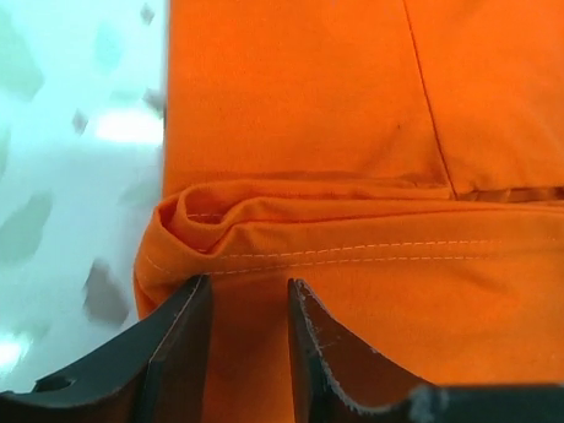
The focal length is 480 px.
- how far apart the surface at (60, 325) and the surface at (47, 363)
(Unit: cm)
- 1.2 cm or so.
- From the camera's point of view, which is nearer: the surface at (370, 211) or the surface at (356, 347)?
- It looks like the surface at (356, 347) is nearer.
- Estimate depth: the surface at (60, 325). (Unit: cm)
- Its depth is about 14.0 cm.
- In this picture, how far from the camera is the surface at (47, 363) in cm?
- Roughly 14.0 cm from the viewpoint.
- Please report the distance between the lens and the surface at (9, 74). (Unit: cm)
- About 13.1 cm from the camera.
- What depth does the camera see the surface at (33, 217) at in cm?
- Somewhere near 13.6 cm.
